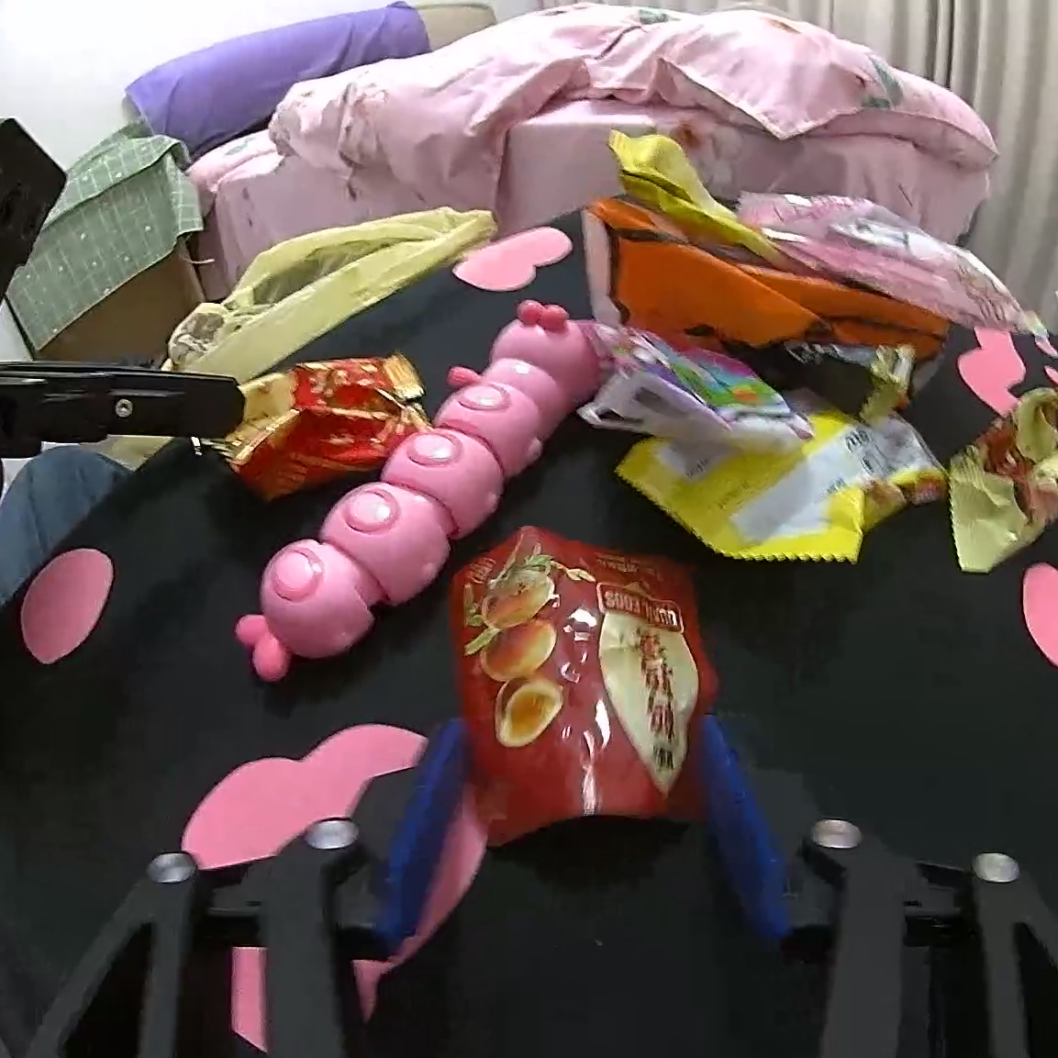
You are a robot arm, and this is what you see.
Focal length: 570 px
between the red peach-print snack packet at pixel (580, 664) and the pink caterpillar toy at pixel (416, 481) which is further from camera pink caterpillar toy
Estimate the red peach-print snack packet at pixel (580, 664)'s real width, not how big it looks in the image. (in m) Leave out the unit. 0.057
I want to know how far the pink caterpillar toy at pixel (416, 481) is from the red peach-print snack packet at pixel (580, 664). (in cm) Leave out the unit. 6.9
